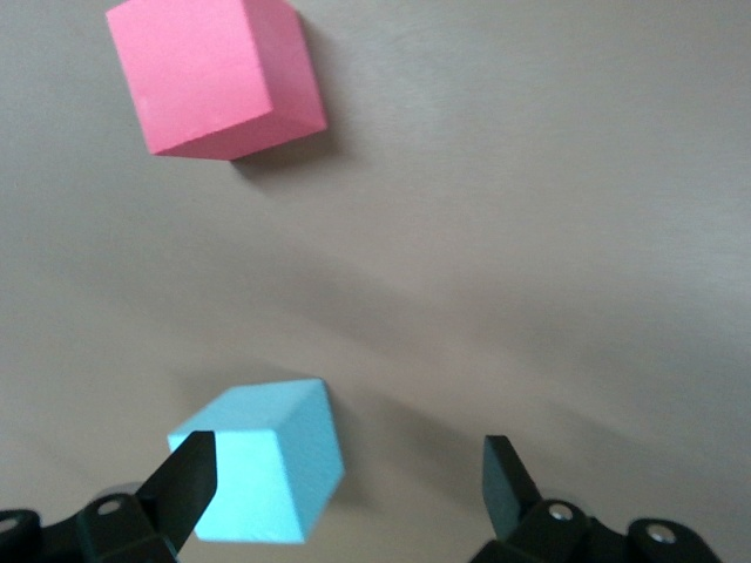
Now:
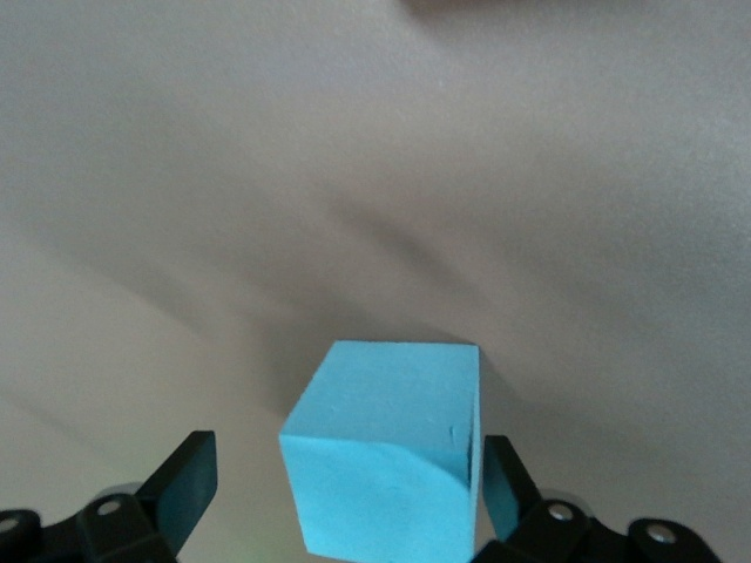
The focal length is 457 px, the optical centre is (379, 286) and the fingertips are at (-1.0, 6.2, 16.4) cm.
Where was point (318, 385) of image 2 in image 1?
[209, 410]
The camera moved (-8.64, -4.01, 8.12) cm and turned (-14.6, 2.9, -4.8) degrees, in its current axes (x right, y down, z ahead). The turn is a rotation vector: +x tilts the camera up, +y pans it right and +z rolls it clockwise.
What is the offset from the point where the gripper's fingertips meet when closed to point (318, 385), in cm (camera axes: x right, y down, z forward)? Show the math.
In image 1: (209, 410)
Lens distortion: small
Without the rotation = (209, 410) rotated by (14.6, -2.9, 4.8) degrees = (183, 277)
Parallax in x = 183 - 318 = -135 px
Pixels from centre = 183 - 379 = -196 px
Depth = (focal length · move right - pixels from centre · move ahead) / parallax = (457 · (-8.64) - (-196) · 8.12) / (-135) = (-3948.48 - (-1591.52)) / (-135) = -2356.96 / (-135) = 17.5 cm
Right of the camera = (x - centre x) · depth / focal length = (318 - 379) · 17.5 / 457 = -2.3 cm
Down from the camera = (y - centre y) · depth / focal length = (385 - 286) · 17.5 / 457 = 3.8 cm
Offset = (right, down, depth) - fingertips = (-2.3, 3.8, 17.5) - (-1.0, 6.2, 16.4) = (-1.3, -2.4, 1.1) cm
Between the fingers? no
